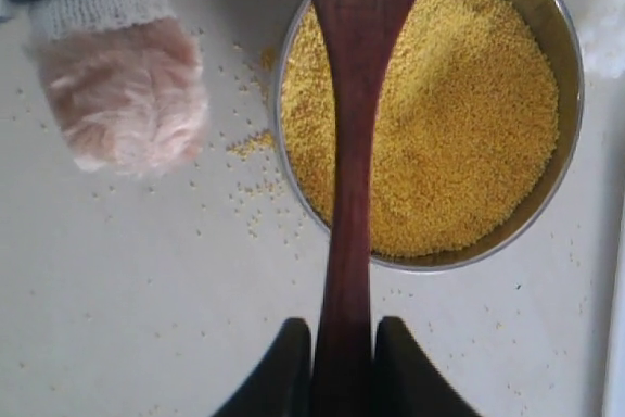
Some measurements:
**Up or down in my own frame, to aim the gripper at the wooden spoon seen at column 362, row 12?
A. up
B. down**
A

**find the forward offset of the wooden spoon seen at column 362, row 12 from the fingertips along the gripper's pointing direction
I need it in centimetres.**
1.2 centimetres

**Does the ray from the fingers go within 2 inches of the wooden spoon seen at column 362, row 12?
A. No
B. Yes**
A

